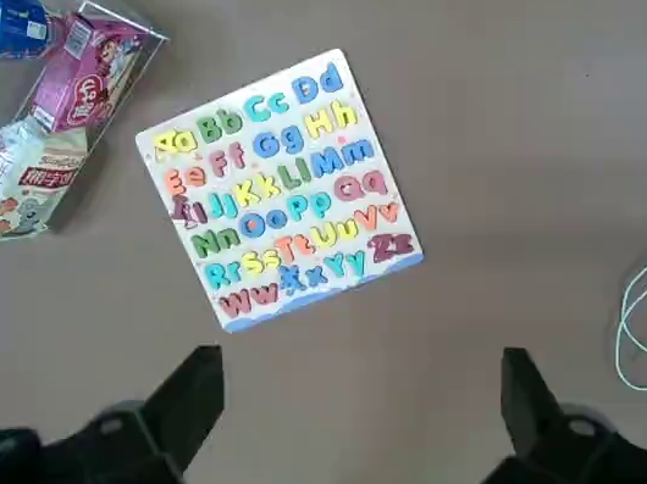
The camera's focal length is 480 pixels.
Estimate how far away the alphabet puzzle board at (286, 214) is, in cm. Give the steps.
True size: about 30.1 cm
Edge pixels: (237, 91), (320, 299)
Size in pixels = sqrt((320 - 237)^2 + (299 - 91)^2) = 224 px
Depth = focal length * true size / size in pixels = 480 * 30.1 / 224 = 64.5 cm
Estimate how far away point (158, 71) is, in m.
0.614
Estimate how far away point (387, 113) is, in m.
0.620
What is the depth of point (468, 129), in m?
0.623
